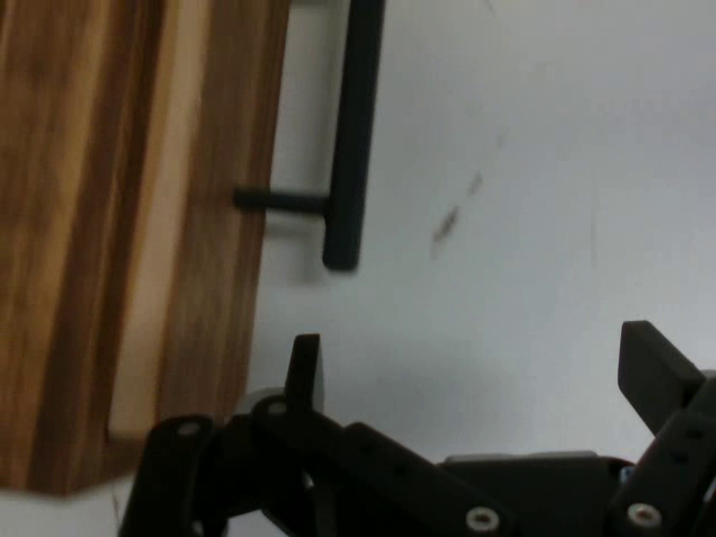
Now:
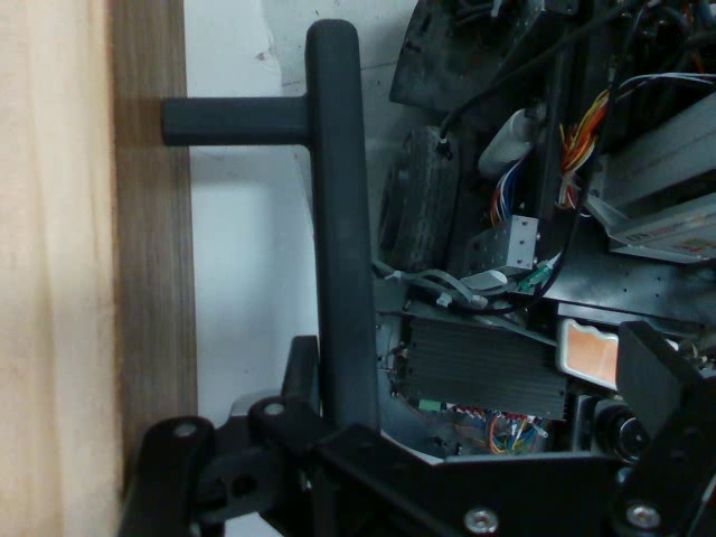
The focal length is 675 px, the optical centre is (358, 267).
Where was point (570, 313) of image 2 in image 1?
out of view
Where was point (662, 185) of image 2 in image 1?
out of view
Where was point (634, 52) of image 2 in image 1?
out of view
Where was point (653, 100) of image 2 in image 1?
out of view
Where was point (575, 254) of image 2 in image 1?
out of view
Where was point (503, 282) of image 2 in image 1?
out of view
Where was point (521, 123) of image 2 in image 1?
out of view
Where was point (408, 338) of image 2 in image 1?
out of view
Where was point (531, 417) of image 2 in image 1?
out of view
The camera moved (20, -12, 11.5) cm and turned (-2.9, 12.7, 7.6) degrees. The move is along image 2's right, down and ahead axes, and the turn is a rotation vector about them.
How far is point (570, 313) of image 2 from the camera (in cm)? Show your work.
In image 1: out of view, so can't triangulate
Estimated depth ≈ 63.2 cm
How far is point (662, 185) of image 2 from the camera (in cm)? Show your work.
In image 1: out of view, so can't triangulate
Estimated depth ≈ 51.6 cm
